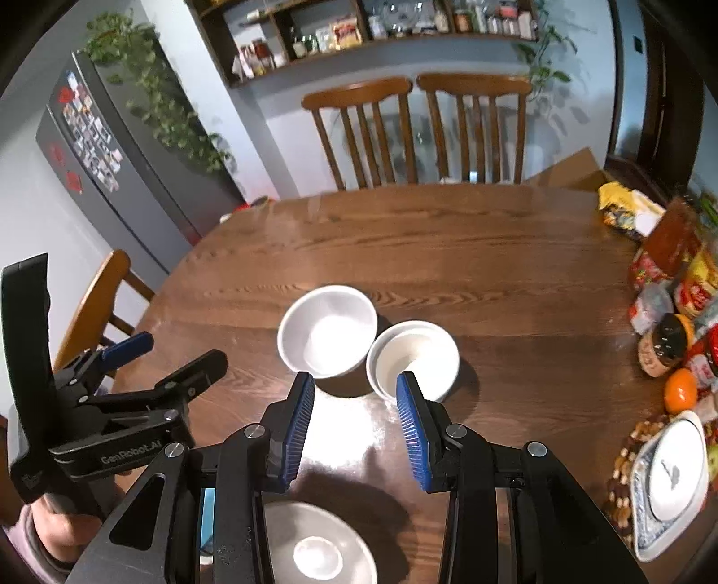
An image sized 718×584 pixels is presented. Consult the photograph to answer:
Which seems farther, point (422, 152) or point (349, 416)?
point (422, 152)

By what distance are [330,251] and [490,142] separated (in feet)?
3.088

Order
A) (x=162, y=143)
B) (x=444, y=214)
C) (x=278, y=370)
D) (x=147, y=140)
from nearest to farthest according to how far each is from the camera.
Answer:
1. (x=278, y=370)
2. (x=444, y=214)
3. (x=147, y=140)
4. (x=162, y=143)

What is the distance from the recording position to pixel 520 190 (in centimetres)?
42.2

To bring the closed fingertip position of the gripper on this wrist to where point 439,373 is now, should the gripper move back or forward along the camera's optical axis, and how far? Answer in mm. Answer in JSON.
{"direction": "forward", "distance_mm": 110}

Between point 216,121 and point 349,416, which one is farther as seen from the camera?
point 216,121

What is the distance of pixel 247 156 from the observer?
115.7 cm

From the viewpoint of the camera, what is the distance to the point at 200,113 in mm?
935

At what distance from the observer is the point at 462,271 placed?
14.02 inches

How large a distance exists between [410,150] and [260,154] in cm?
73.7

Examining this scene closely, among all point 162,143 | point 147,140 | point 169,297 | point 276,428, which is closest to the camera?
point 276,428

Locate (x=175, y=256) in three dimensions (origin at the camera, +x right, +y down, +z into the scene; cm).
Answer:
(-94.9, -26.6, 121.0)

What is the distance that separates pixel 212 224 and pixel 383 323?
1282 millimetres

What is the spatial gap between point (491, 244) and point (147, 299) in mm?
816

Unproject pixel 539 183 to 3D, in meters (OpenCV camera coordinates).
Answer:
(0.928, -0.626, 1.073)

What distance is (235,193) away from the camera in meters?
1.379

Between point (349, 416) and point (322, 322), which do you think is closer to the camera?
point (349, 416)

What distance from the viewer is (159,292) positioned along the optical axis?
542 mm

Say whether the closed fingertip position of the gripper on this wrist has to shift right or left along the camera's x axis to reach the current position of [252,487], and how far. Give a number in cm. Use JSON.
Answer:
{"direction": "left", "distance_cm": 2.8}

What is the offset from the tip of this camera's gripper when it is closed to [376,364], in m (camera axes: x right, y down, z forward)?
(0.018, 0.017, 0.126)

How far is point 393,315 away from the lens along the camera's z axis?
1.132 feet

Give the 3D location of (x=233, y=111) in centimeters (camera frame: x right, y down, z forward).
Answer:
(-56.5, -89.7, 94.3)

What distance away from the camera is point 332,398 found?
303 mm

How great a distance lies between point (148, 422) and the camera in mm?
91

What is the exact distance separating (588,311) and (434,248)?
0.798 ft

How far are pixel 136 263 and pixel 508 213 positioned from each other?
5.561 feet

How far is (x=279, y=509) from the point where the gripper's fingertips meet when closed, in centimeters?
17.3
